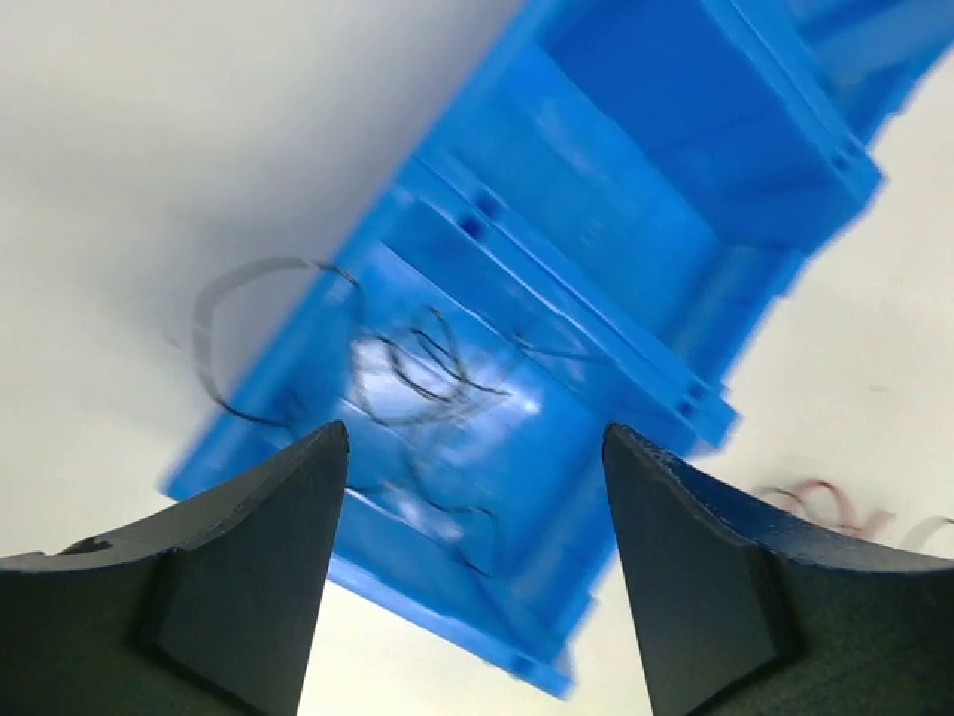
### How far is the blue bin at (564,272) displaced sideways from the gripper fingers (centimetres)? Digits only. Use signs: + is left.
-3.6

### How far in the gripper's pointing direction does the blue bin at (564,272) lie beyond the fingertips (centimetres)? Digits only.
10.5

